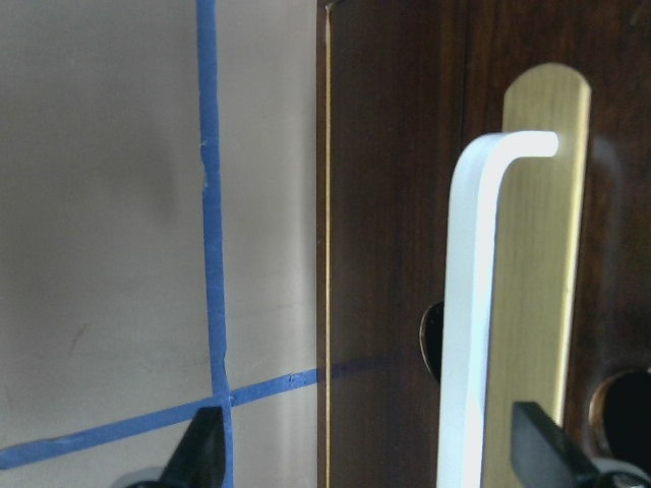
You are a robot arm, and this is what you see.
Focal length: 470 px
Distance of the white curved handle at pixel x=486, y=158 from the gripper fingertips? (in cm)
9.2
